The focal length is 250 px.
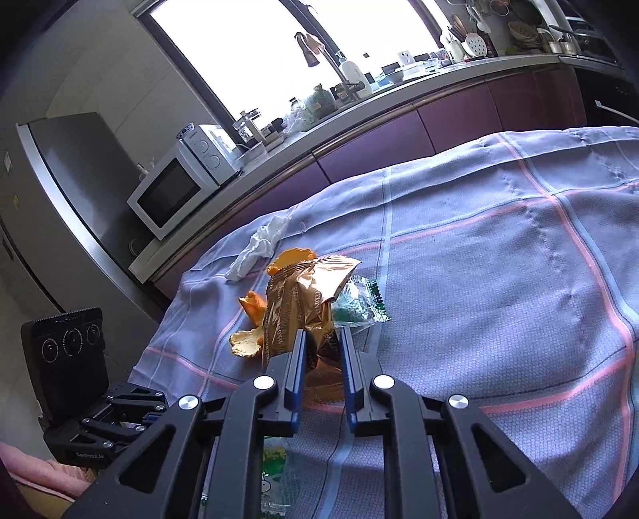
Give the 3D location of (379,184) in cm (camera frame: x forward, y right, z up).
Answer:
(27.6, 7.0, 11.3)

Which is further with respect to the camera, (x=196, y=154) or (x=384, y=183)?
(x=196, y=154)

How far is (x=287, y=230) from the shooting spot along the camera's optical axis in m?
0.337

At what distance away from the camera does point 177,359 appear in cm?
26.7

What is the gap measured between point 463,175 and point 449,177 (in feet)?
0.055

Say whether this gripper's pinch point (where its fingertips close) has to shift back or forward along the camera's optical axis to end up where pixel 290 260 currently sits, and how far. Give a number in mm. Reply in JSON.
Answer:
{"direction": "forward", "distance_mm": 111}

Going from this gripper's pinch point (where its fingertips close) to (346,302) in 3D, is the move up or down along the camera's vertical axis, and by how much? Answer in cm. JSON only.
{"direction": "up", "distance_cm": 2.2}

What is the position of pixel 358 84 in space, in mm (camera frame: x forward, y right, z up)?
(836, 164, 859)

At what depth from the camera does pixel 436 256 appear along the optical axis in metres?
0.168

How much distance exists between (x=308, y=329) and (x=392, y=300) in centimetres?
7.4

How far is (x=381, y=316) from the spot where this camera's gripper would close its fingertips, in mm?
45

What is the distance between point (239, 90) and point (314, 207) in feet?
3.734

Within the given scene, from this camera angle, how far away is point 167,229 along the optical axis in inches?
33.03

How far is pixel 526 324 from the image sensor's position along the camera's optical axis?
0.094 m

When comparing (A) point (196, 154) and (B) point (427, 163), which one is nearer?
(B) point (427, 163)

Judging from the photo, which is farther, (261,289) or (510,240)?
(261,289)

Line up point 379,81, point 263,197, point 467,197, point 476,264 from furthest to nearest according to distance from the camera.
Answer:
point 379,81 → point 263,197 → point 467,197 → point 476,264

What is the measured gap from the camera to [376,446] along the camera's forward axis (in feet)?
0.330

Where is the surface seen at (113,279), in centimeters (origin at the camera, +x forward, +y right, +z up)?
(62.5, -71.6, -0.7)

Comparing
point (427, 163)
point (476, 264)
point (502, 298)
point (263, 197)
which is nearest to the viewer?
point (502, 298)

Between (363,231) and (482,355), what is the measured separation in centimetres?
17.4

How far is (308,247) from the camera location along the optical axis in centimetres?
28.6

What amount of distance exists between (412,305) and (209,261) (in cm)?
41.1

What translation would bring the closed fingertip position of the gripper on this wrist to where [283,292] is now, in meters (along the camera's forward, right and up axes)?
(0.014, -0.023, 0.028)

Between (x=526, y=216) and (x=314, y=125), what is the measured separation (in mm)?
992

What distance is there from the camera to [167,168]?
69.7cm

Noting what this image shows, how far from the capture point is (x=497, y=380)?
0.087 meters
